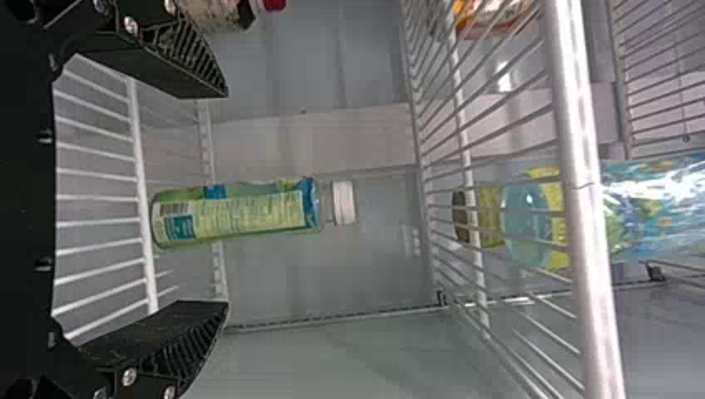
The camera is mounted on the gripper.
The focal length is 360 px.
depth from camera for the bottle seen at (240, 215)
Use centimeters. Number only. 30.9
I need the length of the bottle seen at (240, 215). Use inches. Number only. 6.9
